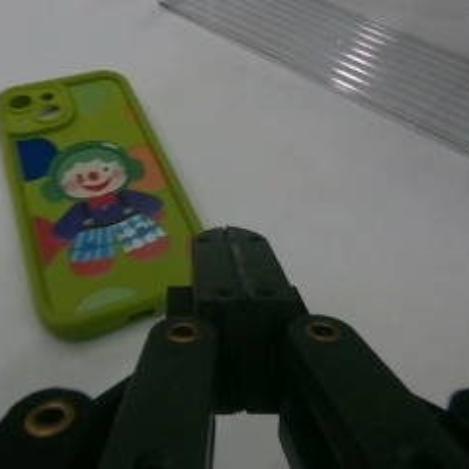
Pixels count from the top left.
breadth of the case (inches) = 3.0
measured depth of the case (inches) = 7.8
